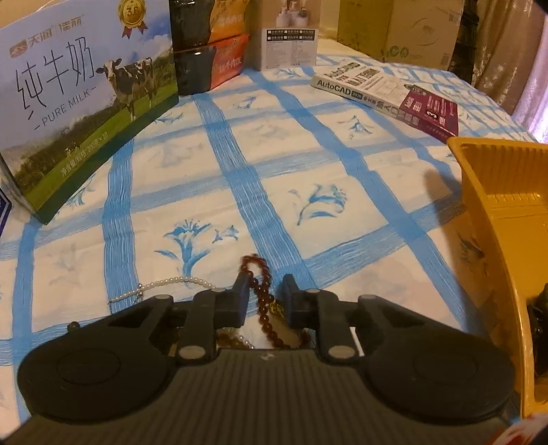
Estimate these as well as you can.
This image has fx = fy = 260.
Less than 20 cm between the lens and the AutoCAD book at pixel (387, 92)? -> no
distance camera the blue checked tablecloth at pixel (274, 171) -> 23.9 cm
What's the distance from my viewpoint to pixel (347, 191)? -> 22.4 cm
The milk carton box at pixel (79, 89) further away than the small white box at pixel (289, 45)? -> no
